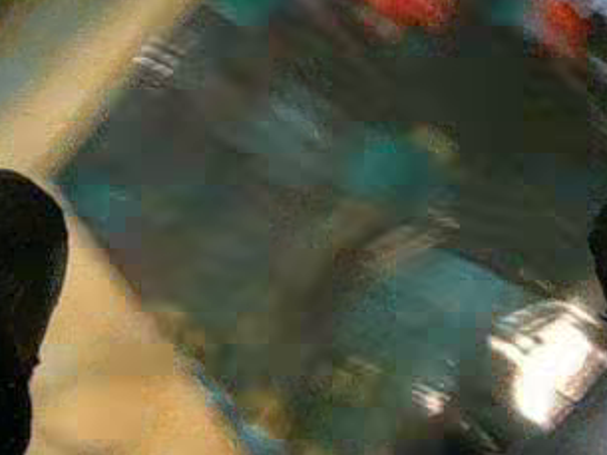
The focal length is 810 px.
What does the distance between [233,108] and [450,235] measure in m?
0.064

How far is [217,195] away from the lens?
19.6cm

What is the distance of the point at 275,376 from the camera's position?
181mm

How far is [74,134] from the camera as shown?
0.219 metres

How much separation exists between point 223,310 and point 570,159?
0.272ft

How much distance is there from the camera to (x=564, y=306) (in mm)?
157

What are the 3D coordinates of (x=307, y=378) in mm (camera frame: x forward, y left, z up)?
(177, 0, -32)

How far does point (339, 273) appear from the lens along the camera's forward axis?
0.587ft

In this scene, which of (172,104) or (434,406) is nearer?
(434,406)

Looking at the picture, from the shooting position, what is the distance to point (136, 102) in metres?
0.212

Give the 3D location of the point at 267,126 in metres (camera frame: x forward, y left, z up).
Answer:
(0.194, 0.009, 0.024)

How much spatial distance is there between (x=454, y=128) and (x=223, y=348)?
0.071 m

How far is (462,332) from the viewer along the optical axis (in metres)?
0.165

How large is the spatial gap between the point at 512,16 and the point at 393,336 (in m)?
0.071

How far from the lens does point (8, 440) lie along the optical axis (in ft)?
0.263

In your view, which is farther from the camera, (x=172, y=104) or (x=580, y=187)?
(x=172, y=104)

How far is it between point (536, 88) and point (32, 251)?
0.111 metres

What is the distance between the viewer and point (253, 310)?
0.611ft

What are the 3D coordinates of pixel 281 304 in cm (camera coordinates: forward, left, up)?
(18.4, 0.5, -1.7)
